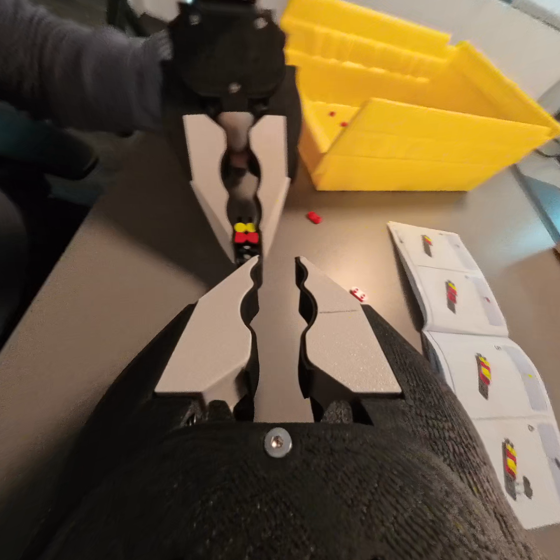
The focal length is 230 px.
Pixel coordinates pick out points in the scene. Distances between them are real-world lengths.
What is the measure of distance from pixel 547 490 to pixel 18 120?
720 mm

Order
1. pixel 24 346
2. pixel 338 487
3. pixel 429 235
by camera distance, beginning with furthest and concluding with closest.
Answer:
1. pixel 429 235
2. pixel 24 346
3. pixel 338 487

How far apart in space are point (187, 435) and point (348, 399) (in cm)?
4.1

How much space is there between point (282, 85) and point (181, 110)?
7.0 cm

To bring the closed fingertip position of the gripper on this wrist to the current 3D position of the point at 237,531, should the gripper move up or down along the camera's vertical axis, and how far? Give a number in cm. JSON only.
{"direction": "down", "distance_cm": 5.6}

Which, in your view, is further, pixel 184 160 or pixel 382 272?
pixel 382 272

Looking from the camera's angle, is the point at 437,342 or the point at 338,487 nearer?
the point at 338,487

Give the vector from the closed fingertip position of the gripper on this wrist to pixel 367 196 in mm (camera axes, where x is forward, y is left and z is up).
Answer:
(138, -109, 90)

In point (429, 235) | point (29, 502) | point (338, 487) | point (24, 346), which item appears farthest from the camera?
point (429, 235)

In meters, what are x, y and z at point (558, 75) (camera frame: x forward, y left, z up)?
(2.213, -2.620, 1.922)

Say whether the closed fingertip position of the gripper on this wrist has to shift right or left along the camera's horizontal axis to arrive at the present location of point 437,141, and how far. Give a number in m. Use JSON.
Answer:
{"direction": "right", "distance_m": 0.158}

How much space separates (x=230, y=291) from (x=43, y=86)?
1.001ft

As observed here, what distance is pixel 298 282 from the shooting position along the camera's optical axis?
12.8 centimetres

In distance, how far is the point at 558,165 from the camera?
0.50 meters

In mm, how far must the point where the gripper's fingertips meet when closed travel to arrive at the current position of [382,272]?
136

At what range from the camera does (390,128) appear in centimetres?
20.6

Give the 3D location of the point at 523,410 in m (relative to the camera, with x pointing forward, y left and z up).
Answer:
(0.196, -0.203, -0.109)

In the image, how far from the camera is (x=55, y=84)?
8.72 inches

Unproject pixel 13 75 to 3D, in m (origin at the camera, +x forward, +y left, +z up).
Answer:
(0.218, 0.247, 0.189)

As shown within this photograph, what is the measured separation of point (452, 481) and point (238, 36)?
0.23 m

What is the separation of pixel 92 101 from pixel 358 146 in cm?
25.6

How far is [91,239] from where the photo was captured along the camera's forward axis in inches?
7.10

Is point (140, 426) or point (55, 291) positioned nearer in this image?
point (140, 426)

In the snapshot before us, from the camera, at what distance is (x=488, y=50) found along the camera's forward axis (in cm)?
208.8

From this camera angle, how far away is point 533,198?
0.40 m

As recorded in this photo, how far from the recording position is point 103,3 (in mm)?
1692

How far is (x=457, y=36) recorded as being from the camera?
2.01m
